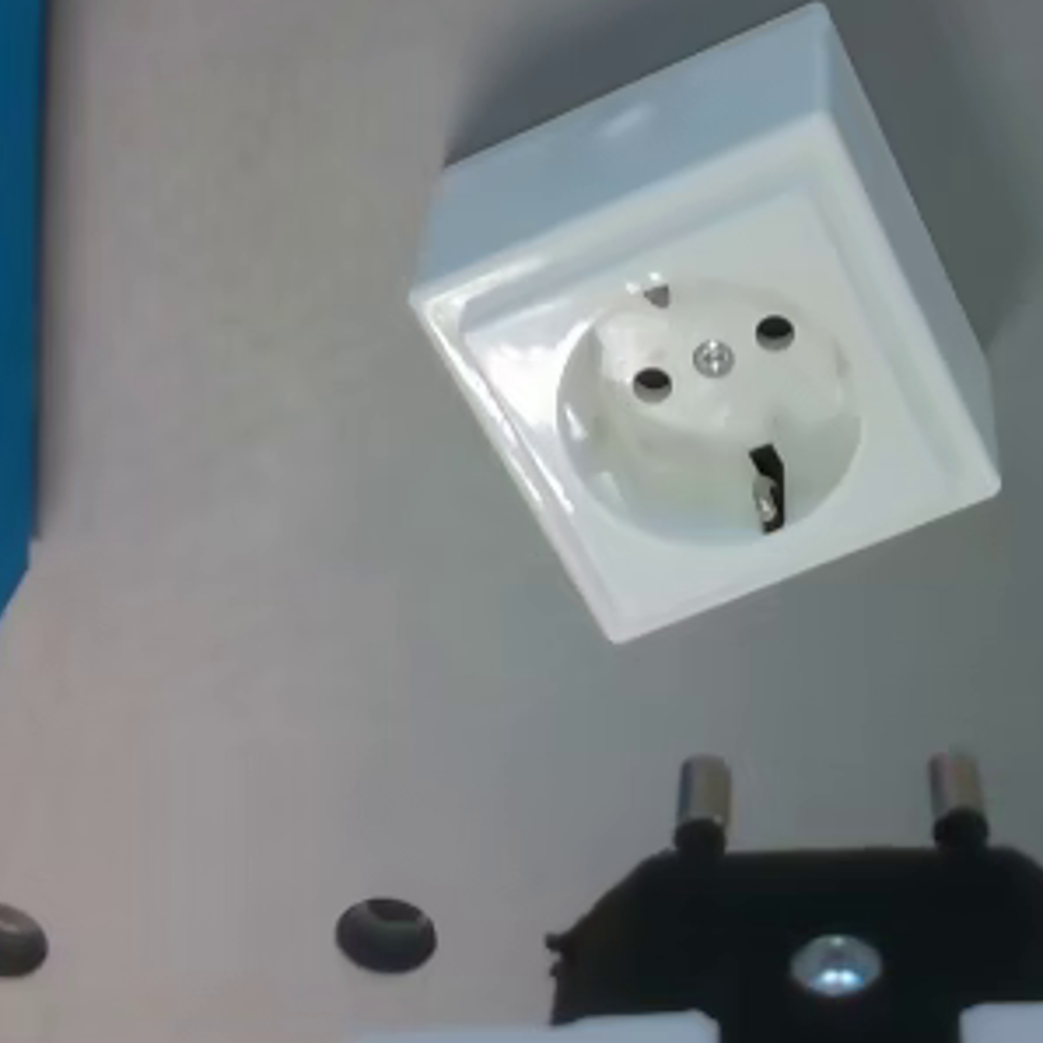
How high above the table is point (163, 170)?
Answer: approximately 0cm
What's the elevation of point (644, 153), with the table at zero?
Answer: approximately 3cm
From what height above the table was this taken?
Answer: approximately 30cm
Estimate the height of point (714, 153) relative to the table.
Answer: approximately 4cm
